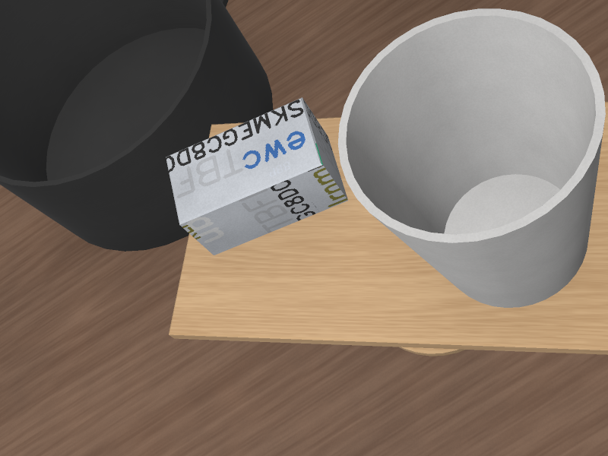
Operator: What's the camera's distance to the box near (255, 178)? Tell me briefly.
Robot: Somewhere near 41.8cm.
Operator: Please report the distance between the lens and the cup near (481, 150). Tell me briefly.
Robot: The depth is 40.0cm.
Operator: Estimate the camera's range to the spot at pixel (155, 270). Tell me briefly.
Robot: I'd say 56.4cm.
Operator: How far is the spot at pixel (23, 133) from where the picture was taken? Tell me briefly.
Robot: Somewhere near 60.7cm.
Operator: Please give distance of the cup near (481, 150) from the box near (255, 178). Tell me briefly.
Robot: Just about 10.0cm.
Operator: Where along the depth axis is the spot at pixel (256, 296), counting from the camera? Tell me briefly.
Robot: The spot at pixel (256, 296) sits about 43.8cm away.
